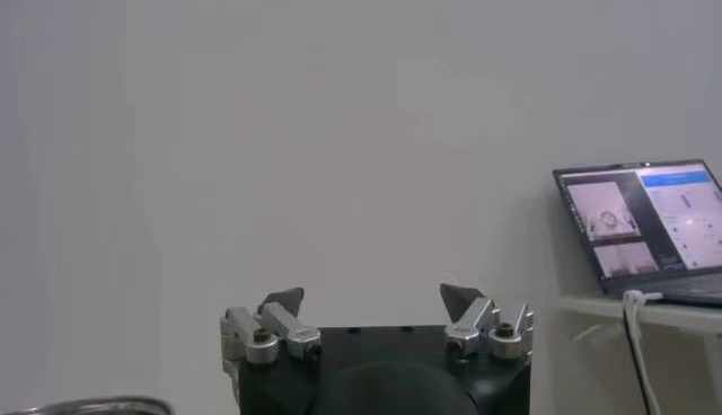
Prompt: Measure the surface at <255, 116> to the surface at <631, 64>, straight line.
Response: 82.6 centimeters.

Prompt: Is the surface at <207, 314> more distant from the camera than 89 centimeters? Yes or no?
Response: No.

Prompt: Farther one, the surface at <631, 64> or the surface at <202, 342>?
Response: The surface at <631, 64>.

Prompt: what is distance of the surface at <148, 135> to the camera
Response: 65.1 centimeters.

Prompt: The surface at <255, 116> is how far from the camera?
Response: 67.2 centimeters.

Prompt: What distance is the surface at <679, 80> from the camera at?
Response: 84.5 centimeters.

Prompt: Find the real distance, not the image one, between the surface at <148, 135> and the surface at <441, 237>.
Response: 56.1 centimeters.

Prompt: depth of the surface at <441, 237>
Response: 70.5 centimeters.

